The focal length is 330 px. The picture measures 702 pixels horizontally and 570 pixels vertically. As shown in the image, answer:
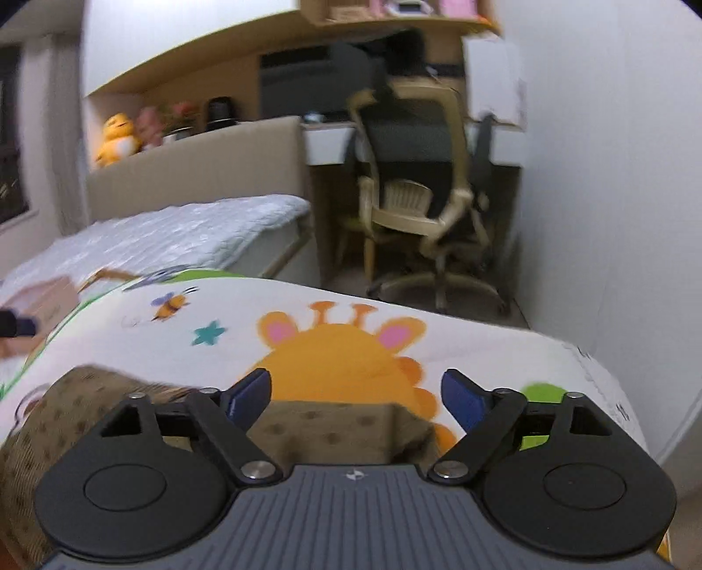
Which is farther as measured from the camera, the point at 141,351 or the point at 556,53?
the point at 556,53

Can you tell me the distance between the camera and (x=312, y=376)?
0.275 m

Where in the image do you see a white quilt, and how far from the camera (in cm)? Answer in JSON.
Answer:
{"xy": [176, 237], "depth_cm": 83.3}

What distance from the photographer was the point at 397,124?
43.55 inches

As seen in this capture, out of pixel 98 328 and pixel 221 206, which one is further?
pixel 221 206

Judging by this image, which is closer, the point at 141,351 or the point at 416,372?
the point at 416,372

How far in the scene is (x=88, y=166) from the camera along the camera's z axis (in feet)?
4.610

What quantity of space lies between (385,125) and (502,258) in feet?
2.980

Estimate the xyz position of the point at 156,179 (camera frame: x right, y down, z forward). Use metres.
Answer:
(-0.981, -0.589, 1.319)

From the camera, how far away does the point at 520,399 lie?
85mm

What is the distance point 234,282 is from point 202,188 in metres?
1.109

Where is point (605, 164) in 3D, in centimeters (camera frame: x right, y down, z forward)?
(61.3, -33.1, 58.3)

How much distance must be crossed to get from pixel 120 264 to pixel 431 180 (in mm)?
995

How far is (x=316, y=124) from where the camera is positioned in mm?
1238

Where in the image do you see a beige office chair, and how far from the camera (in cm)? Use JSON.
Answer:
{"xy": [401, 221], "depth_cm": 108.3}

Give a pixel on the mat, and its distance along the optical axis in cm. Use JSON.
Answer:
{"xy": [505, 351], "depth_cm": 28.6}

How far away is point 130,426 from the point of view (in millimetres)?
72

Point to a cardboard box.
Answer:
[44, 303]

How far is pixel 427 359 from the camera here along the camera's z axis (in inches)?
11.15

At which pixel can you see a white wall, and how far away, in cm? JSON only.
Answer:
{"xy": [606, 176], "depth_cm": 59.5}

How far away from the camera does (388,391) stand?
254mm

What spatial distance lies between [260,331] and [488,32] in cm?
167.6
